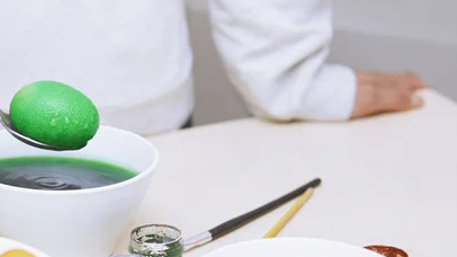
Q1. what is distance between the bowl with green dye seen at <62, 191> and the paintbrush seen at <248, 218>
Measure in inches. A rough figure will do. Number only.
A1. 6

Q2. What distance separates the paintbrush seen at <248, 218> from the camera? Measure in inches. A rough figure will do. Number only.
A2. 38

